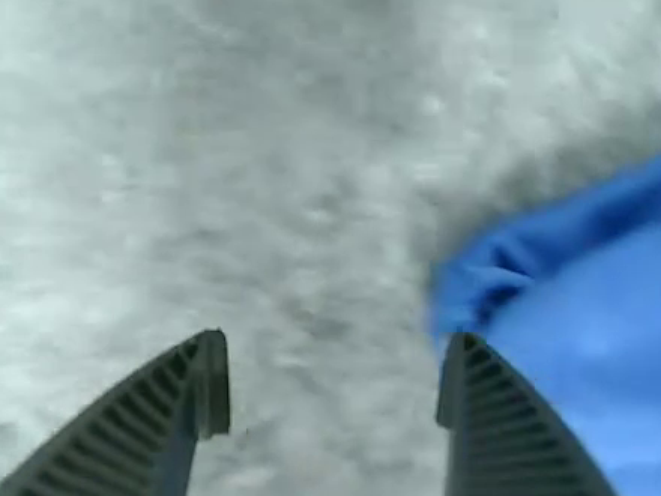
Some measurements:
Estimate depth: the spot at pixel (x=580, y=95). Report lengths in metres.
approximately 0.174 m
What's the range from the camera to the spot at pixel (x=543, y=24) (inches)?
approximately 6.7 in
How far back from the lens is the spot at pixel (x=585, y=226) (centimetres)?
approximately 17.8 cm
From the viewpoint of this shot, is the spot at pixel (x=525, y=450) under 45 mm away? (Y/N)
N
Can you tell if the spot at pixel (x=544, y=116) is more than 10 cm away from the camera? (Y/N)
Y
